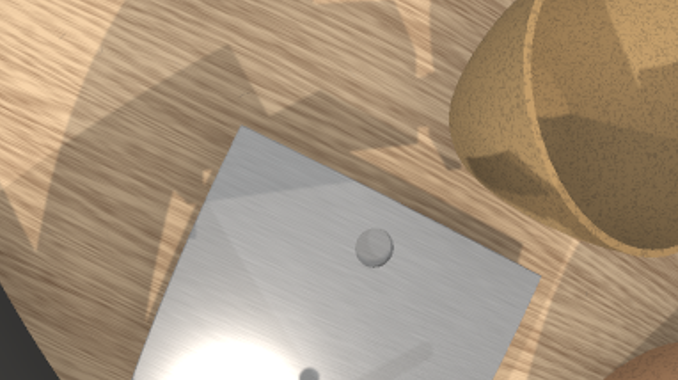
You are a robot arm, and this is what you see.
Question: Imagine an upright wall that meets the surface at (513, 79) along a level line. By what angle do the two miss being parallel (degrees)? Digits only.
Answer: 2

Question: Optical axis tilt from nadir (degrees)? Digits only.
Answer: 10

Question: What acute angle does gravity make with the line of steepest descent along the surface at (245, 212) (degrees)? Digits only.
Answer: 90

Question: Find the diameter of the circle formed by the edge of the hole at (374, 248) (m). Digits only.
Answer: 0.015

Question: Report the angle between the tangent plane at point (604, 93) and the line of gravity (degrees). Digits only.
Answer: 15

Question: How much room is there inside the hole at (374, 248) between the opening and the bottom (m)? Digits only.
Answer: 0.004

